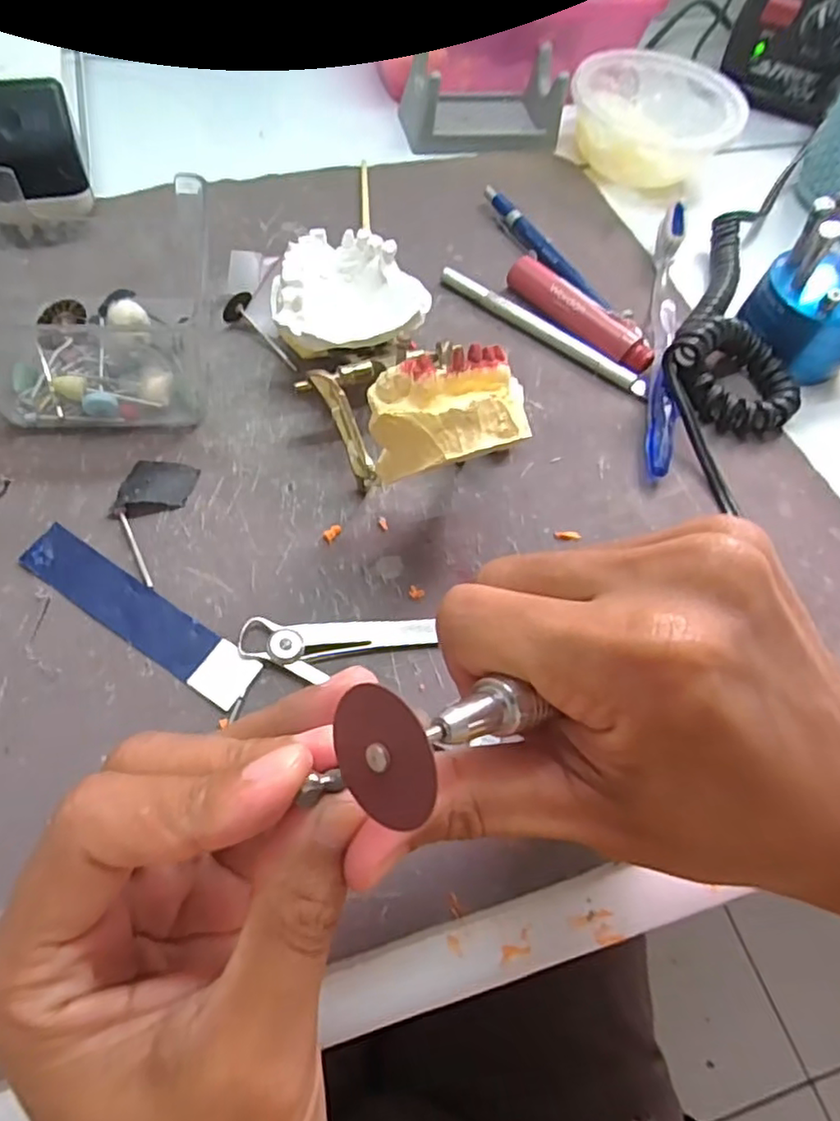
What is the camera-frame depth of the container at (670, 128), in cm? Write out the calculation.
Opposite edges: (575, 116), (749, 116)
Actual span across the line of sight ≈ 11.1 cm
Apparent span = 749 - 575 = 174 px
Focal length ≈ 640 px
Depth = focal length × actual span / apparent span = 640 × 11.1 / 174 = 40.8 cm
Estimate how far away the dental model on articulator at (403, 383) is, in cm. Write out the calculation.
Opposite edges: (319, 229), (440, 467)
Actual span across the line of sight ≈ 10.9 cm
Apparent span = √((440 - 319)² + (467 - 229)²) = 267 px
Depth = focal length × actual span / apparent span = 640 × 10.9 / 267 = 26.1 cm
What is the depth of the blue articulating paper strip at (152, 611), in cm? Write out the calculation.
Opposite edges: (35, 540), (246, 692)
Actual span across the line of sight ≈ 9.8 cm
Apparent span = √((246 - 35)² + (692 - 540)²) = 260 px
Depth = focal length × actual span / apparent span = 640 × 9.8 / 260 = 24.1 cm
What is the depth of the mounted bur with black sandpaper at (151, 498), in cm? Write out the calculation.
Opposite edges: (192, 466), (143, 584)
Actual span across the line of sight ≈ 5.2 cm
Apparent span = √((192 - 143)² + (584 - 466)²) = 128 px
Depth = focal length × actual span / apparent span = 640 × 5.2 / 128 = 26.0 cm
